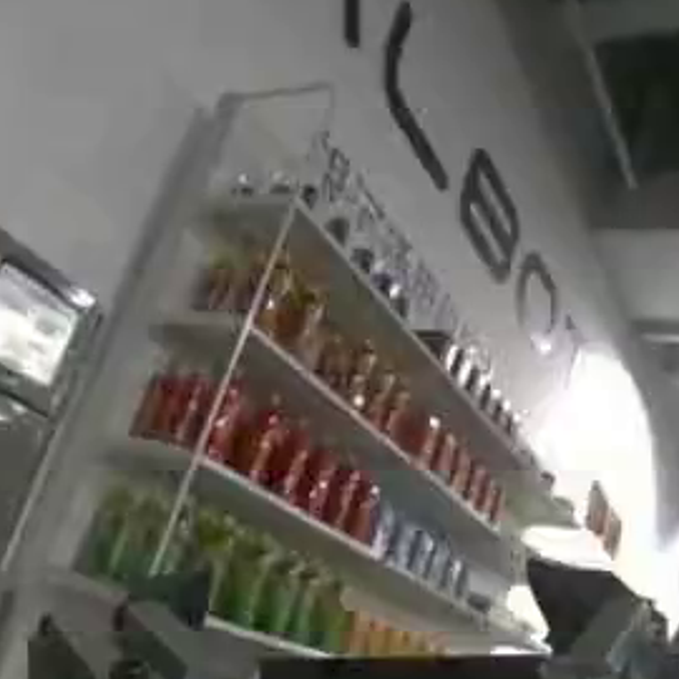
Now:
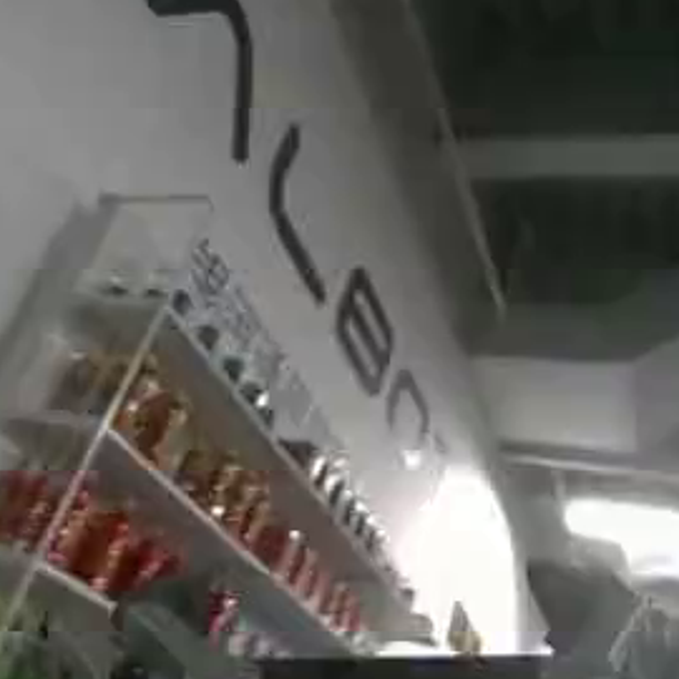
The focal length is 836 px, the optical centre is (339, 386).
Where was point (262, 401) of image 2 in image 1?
[394, 291]
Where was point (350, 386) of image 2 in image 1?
[478, 271]
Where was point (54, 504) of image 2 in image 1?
[207, 401]
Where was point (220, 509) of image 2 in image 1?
[361, 399]
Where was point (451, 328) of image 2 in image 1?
[577, 204]
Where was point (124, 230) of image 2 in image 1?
[247, 128]
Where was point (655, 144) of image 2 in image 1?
out of view
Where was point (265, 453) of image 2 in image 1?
[401, 343]
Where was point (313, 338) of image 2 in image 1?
[437, 225]
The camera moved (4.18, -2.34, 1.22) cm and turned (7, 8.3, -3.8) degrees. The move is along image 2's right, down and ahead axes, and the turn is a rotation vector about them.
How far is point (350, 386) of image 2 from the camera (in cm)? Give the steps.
Same point in image 1: (478, 271)
Lens distortion: small
Without the rotation = (478, 271) rotated by (-7, -8.3, 3.8) degrees = (359, 380)
Shift in x = 359 − 350 = 9 px, too small to triangulate
Depth ≈ 387.7 cm
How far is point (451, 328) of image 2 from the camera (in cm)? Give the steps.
Same point in image 1: (577, 204)
Lens distortion: small
Without the rotation = (577, 204) rotated by (-7, -8.3, 3.8) degrees = (455, 324)
Shift in x = 455 − 451 = 4 px, too small to triangulate
Depth ≈ 508.6 cm
